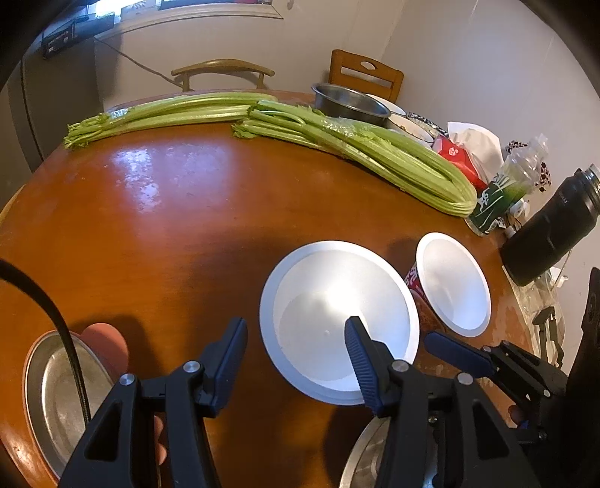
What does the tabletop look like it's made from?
Polished wood
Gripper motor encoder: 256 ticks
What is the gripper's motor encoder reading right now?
256 ticks
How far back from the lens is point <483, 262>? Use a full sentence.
From the lens, point <483, 262> is about 0.289 m away.
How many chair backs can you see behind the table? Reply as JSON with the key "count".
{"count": 2}
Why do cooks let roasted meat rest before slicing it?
Resting helps the meat hold on to its juices when it's cut.
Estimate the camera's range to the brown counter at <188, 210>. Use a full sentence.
The brown counter at <188, 210> appears at a camera distance of 0.215 m.
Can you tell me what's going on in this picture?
Black gripper fingers reach over a shiny brown table holding white bowls, metal dishes, bottles and long bunches of celery.
